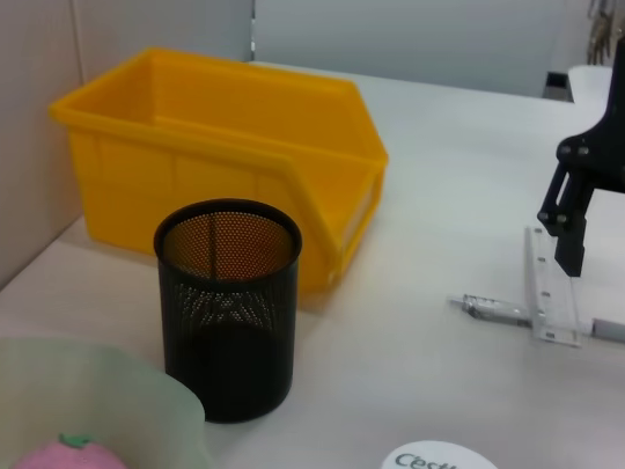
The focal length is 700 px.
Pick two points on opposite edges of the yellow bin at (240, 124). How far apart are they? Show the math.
True span ≈ 25.6 cm
Edge pixels: (51, 112), (376, 204)
Span in pixels = √((376 - 51)² + (204 - 112)²) = 338 px
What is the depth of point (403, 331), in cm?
48.3
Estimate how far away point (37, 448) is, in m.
0.38
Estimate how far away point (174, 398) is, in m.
0.36
